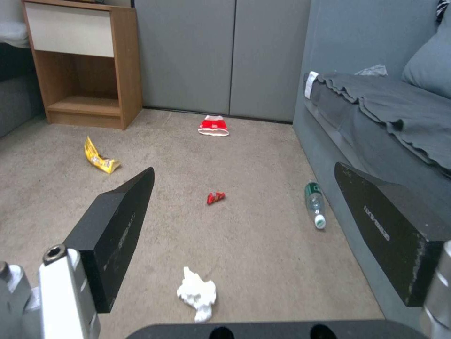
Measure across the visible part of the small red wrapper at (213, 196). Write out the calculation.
Physical size ≈ 6.2 cm
Edges: (206, 200), (223, 192)
Apparent size = √((223 − 206)² + (200 − 192)²) = 19 px
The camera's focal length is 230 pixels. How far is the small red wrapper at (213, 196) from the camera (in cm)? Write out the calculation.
Depth = focal length × physical size ÷ apparent size = 230 × 6.2 ÷ 19 = 75.1 cm
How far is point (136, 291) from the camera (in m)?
0.503
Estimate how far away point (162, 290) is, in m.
0.509
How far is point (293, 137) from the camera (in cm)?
120.5
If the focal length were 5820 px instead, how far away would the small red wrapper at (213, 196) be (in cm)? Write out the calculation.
Depth = focal length × physical size ÷ apparent size = 5820 × 6.2 ÷ 19 = 1899.2 cm
